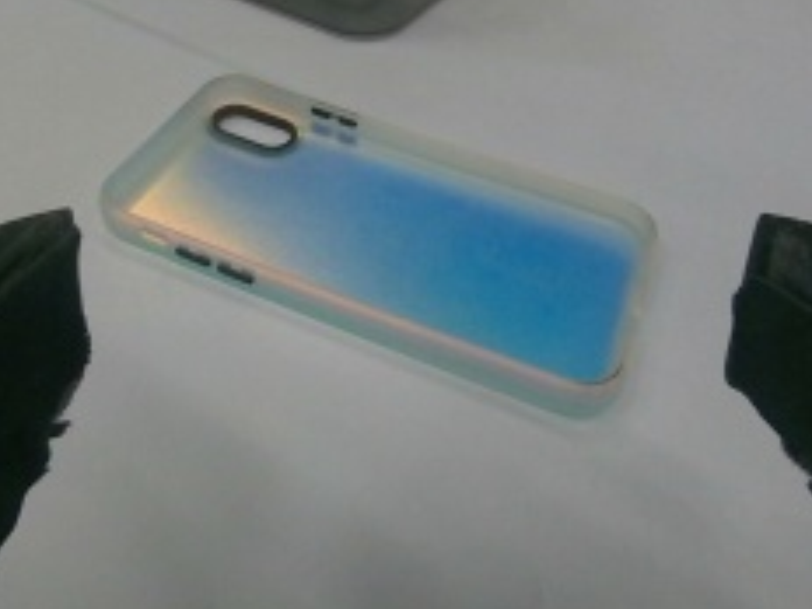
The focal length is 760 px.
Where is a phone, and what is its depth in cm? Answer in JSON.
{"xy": [446, 253], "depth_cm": 21.3}
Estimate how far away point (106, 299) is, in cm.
19.9
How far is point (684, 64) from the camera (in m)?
0.292
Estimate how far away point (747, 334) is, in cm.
8.6
